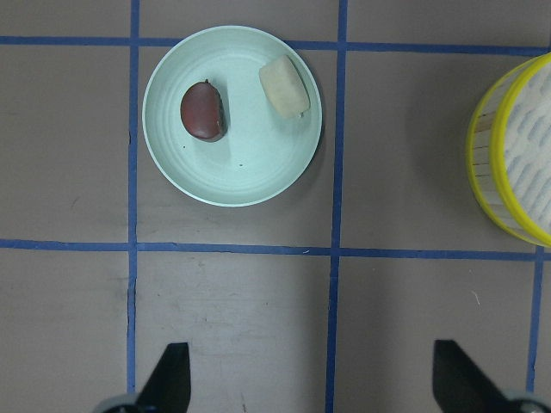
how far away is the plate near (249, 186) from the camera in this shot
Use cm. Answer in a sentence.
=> Relative to the camera, the plate near (249, 186) sits at a depth of 46.6 cm.
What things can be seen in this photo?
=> A plate, a dark reddish-brown oval object, a pale block-shaped object, a yellow-rimmed basket, blue lines and gripper fingers
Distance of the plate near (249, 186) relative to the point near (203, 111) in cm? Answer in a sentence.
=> Measured in 3D, the distance from the point near (203, 111) to the plate near (249, 186) is 9.9 cm.
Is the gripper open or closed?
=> The gripper is open, with its two fingers spread apart.
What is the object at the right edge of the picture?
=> A round basket with a yellow rim
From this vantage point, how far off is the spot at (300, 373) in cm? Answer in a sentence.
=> The distance between the lens and the spot at (300, 373) is 48.2 cm.
